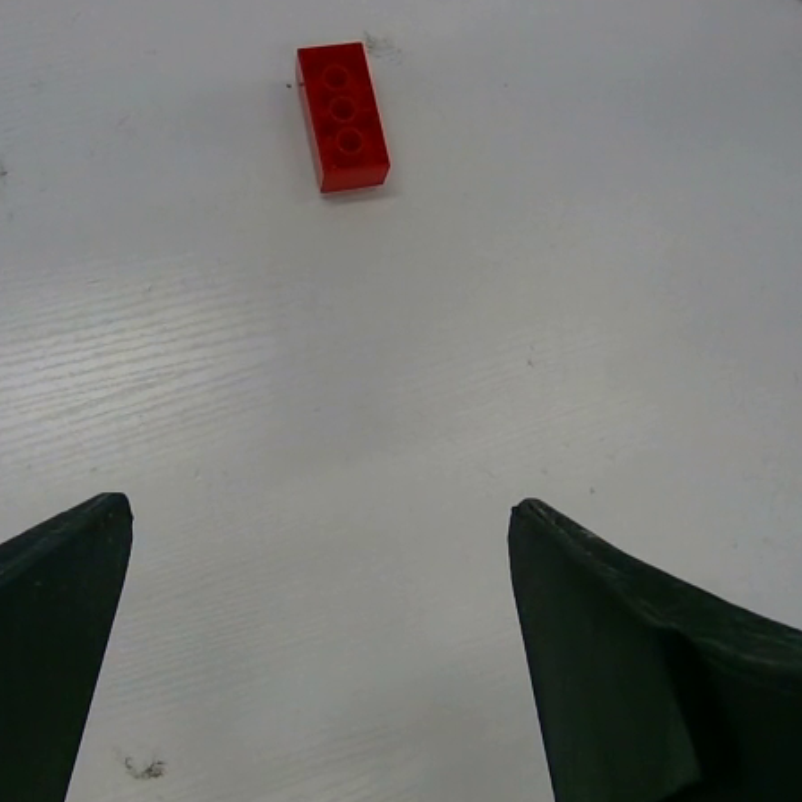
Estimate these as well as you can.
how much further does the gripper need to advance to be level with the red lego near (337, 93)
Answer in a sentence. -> Projected onto the approach axis, the distance from the fingertips to the red lego near (337, 93) comes to 24.4 cm.
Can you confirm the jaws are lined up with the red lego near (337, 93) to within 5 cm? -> yes
